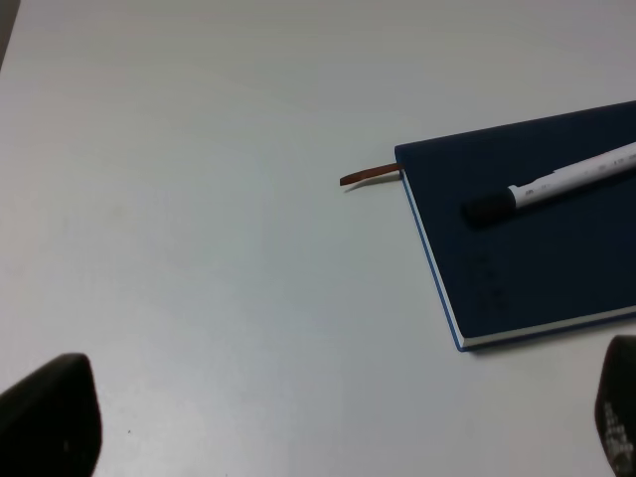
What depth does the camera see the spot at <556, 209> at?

39.4 cm

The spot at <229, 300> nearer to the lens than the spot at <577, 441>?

no

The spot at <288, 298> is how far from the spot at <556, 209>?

18.3 cm

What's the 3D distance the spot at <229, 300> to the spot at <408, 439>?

14.0 cm

